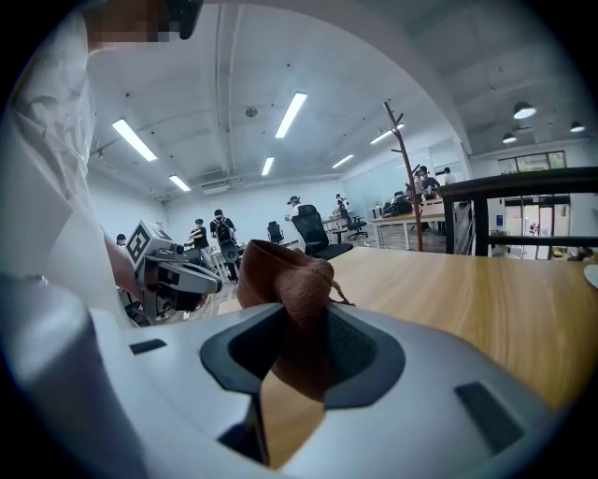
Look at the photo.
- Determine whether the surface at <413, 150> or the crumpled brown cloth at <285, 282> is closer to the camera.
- the crumpled brown cloth at <285, 282>
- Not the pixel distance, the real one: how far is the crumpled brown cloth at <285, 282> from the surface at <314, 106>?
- 4.1 m
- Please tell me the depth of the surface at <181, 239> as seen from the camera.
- 4.2 m
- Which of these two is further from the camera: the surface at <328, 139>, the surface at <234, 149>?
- the surface at <328, 139>
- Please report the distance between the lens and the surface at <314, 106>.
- 2.7 m
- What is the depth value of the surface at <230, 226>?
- 2.7 m
